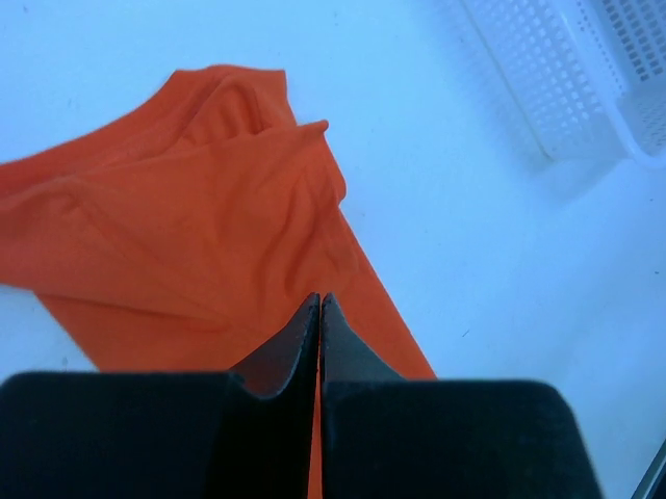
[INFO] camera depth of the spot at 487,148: 408mm
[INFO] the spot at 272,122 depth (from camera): 312mm
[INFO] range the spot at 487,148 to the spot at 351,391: 419mm
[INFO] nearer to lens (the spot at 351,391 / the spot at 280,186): The spot at 351,391
